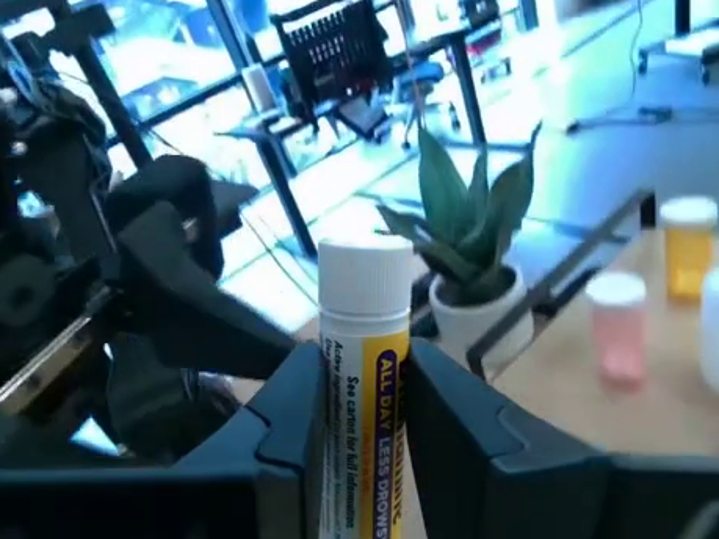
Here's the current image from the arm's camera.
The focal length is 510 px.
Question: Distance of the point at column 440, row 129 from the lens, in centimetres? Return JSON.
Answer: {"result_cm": 375.2}

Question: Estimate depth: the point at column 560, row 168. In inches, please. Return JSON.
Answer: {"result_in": 109.4}

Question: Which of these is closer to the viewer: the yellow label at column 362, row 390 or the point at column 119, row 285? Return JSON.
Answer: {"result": "yellow label at column 362, row 390"}

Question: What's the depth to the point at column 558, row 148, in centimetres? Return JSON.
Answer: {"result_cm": 298.1}

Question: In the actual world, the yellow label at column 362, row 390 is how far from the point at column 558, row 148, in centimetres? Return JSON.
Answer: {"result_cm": 318.0}

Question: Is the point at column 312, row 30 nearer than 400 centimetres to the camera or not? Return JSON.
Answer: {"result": true}

